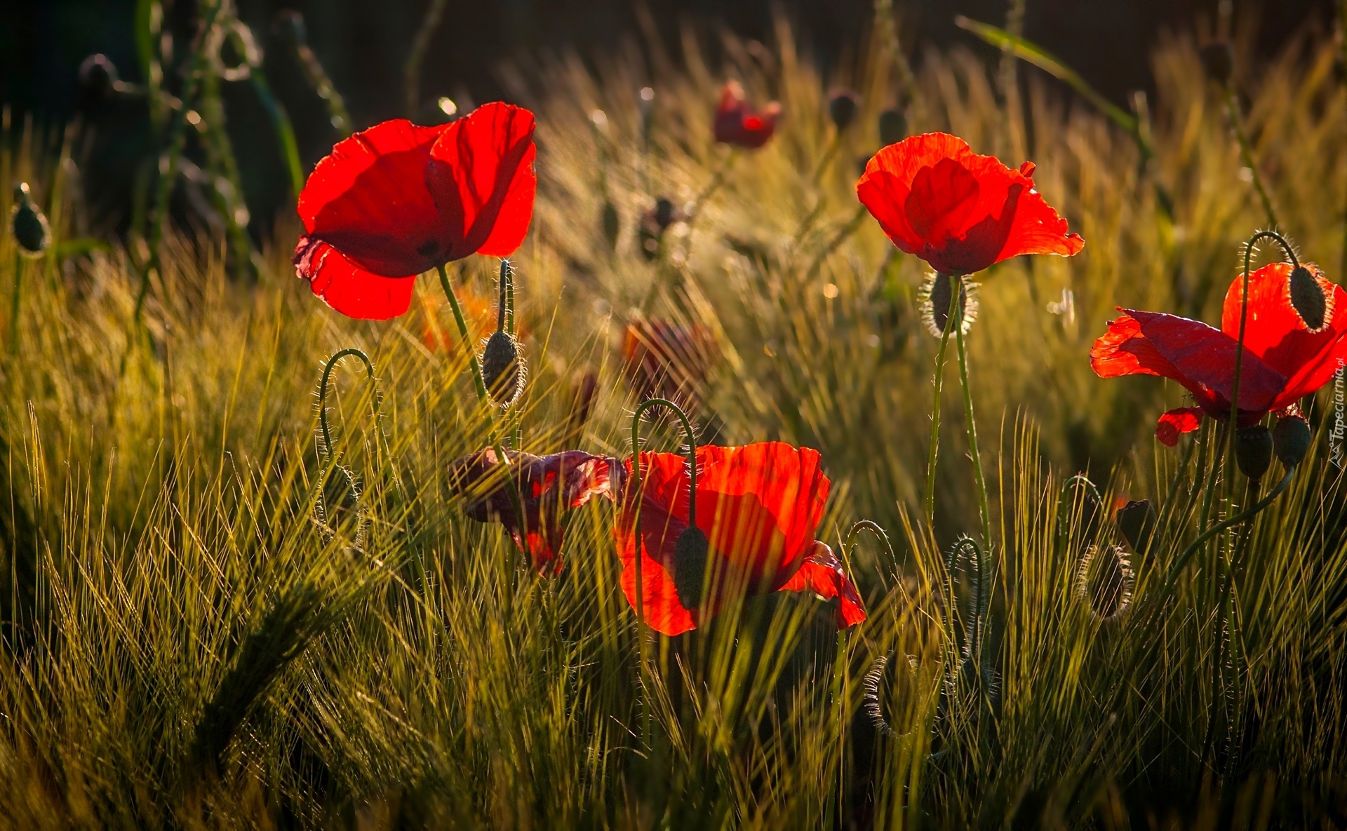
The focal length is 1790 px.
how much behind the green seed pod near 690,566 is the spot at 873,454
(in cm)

21.4

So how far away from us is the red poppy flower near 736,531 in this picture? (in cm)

53.2

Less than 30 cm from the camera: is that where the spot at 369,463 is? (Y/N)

N

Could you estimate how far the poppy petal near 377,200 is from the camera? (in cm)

55.3

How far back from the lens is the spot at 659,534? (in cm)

53.5

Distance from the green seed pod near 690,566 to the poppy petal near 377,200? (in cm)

15.1

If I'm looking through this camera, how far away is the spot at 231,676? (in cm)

52.7

